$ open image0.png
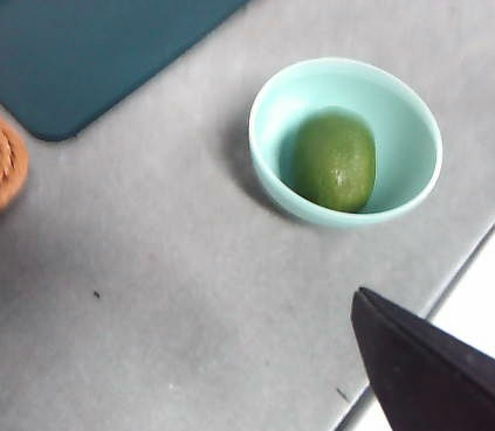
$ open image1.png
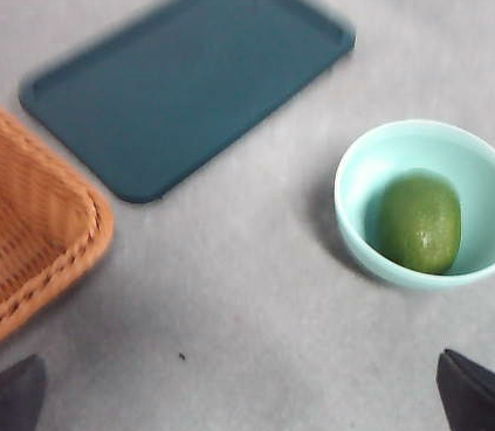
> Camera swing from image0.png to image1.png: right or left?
left
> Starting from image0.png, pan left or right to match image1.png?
left
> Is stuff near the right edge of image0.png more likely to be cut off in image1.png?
yes
